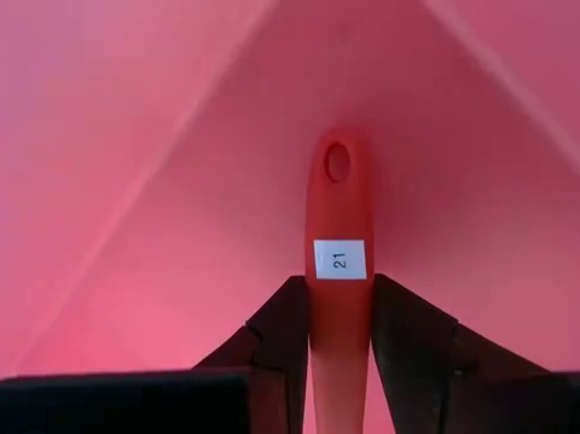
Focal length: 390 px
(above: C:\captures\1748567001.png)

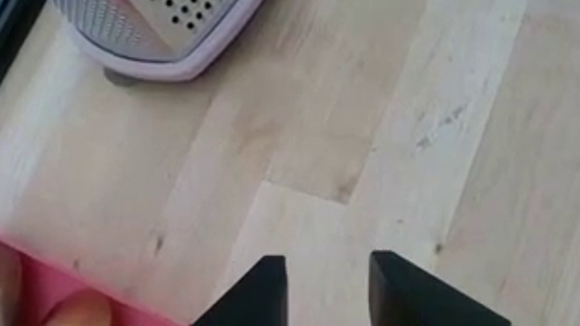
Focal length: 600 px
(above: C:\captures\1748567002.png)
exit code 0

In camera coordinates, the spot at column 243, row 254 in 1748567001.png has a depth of 130 mm.
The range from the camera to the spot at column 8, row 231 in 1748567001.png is 157 mm.
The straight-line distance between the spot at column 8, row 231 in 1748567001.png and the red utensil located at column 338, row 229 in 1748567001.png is 138 mm.
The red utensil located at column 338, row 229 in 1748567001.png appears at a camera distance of 96 mm.
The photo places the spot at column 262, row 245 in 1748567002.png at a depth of 295 mm.
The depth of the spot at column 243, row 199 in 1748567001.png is 122 mm.
